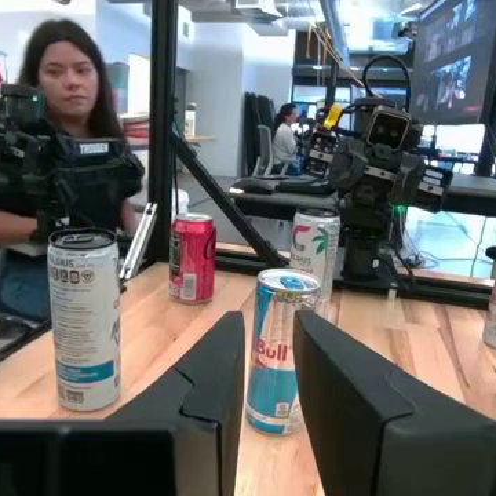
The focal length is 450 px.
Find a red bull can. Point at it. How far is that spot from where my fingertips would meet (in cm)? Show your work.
Where the fingertips would meet: pixel (274, 327), depth ≈ 10.9 cm
Red bull can: pixel (269, 320), depth ≈ 34.9 cm
Ahead = object depth - fingertip depth = 34.9 - 10.9 = 24.0 cm
Right of the fingertips ≈ 2.0 cm
Down from the fingertips ≈ 3.5 cm
Straight-line distance = √(ahead² + right² + down²) = √(24.0² + 2.0² + 3.5²) = 24.3 cm
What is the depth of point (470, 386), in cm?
48.0
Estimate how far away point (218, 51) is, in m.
4.757
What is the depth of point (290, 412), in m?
0.371
